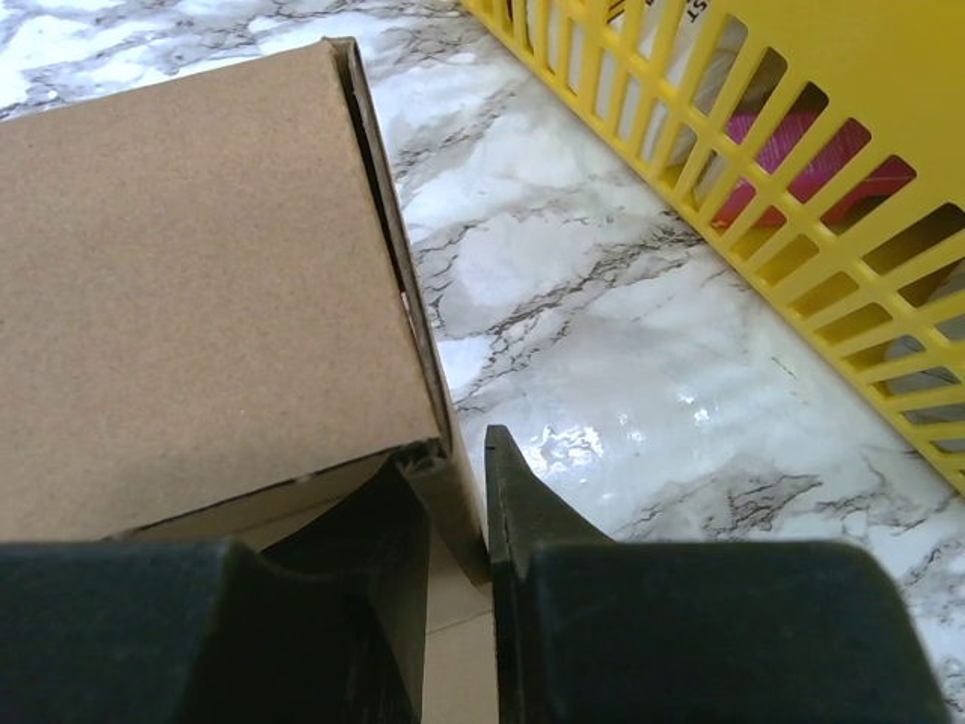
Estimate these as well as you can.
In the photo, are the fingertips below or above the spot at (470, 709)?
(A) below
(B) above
(B)

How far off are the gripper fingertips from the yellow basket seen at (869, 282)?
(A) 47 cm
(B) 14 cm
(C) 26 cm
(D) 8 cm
(B)

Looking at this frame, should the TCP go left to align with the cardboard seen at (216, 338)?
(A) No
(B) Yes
(B)

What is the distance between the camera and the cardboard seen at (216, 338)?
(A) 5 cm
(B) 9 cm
(B)

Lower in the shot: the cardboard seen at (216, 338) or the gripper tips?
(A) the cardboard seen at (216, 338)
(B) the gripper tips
(B)

